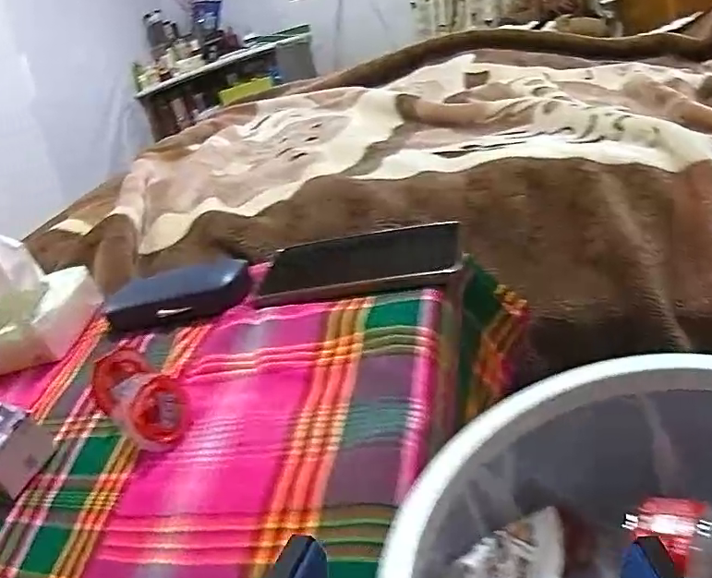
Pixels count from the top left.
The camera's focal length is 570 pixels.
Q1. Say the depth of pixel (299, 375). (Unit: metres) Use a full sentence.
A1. The range from the camera to pixel (299, 375) is 0.339 m.

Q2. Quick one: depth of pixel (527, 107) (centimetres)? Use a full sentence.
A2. The range from the camera to pixel (527, 107) is 89.1 cm.

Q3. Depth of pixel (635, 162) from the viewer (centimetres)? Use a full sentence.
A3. Seen from the camera, pixel (635, 162) lies at a depth of 59.1 cm.

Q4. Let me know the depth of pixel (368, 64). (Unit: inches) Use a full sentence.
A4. The distance between the lens and pixel (368, 64) is 62.5 in.

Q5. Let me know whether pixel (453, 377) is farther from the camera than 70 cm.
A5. no

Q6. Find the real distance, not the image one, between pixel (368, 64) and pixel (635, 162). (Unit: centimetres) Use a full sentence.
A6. Taking depth into account, pixel (368, 64) and pixel (635, 162) are 115.7 cm apart.

